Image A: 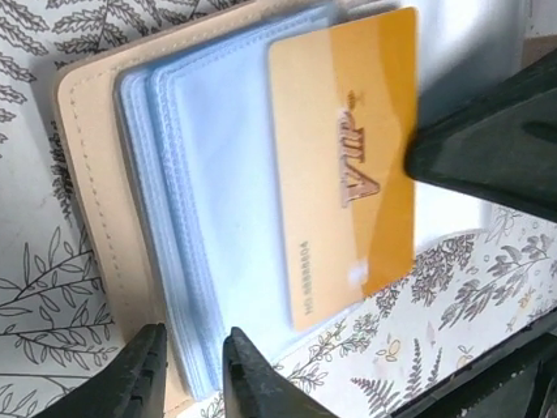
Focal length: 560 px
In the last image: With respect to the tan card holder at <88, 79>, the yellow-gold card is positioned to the right in the frame.
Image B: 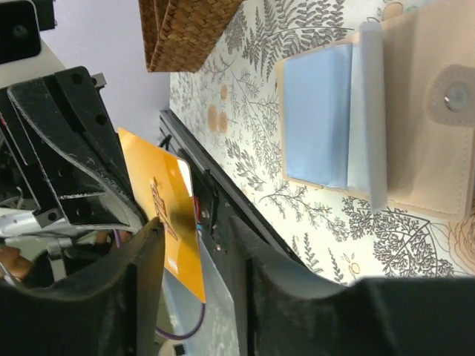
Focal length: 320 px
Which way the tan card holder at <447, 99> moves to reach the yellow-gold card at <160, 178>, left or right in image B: left.
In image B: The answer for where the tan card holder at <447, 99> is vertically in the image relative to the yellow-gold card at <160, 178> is up.
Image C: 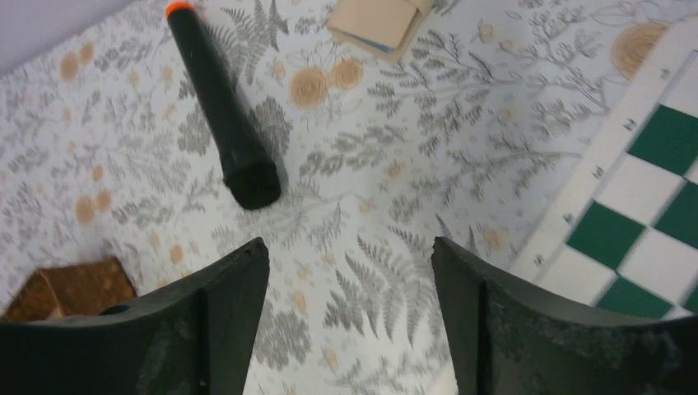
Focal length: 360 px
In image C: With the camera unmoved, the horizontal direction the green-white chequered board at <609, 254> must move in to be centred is left.
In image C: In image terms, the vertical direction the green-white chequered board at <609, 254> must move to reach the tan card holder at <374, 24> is up.
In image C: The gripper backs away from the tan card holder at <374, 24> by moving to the left.
